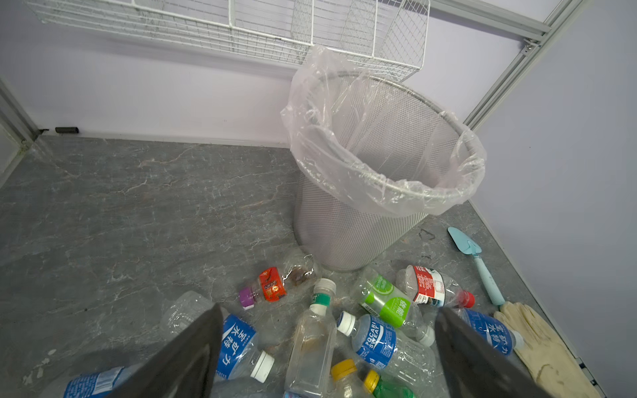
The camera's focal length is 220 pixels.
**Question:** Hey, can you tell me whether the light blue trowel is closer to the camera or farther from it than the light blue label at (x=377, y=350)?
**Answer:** farther

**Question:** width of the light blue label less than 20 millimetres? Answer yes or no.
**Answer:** no

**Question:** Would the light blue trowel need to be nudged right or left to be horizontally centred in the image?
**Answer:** left

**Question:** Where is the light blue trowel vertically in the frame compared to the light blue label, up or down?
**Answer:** up

